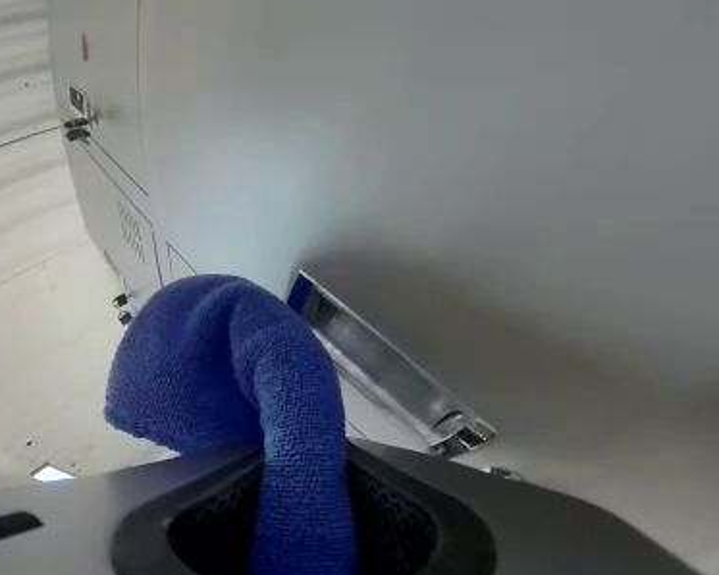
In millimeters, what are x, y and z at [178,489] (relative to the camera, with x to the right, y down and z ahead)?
(-45, 52, 56)

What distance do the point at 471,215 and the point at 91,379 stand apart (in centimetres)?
318.2

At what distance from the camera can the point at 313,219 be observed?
119 mm

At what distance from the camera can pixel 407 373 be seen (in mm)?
129

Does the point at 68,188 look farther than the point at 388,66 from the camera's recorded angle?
Yes

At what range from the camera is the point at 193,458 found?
0.240 feet

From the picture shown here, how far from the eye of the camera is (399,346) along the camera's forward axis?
0.408 feet

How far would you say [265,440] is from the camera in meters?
0.085

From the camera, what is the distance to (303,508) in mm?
72

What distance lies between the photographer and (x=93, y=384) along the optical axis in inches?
77.26

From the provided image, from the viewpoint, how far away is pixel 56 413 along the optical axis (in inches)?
65.64

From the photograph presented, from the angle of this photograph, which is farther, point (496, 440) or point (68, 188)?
point (68, 188)

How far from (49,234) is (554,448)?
2.191m

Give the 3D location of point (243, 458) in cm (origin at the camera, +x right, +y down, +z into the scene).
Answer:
(-3.5, 5.4, 7.9)

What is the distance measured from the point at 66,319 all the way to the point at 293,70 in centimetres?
253.1

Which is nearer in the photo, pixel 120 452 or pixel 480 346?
pixel 480 346

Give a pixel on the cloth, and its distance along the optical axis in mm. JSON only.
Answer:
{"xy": [305, 462], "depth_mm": 80}

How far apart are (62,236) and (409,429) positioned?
7.061 feet
